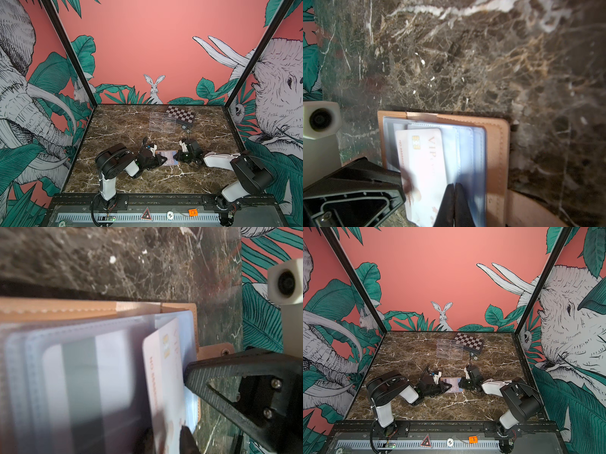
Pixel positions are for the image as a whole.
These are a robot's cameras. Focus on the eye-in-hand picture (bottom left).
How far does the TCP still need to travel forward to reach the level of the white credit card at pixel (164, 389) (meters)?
That'd be 0.017 m.
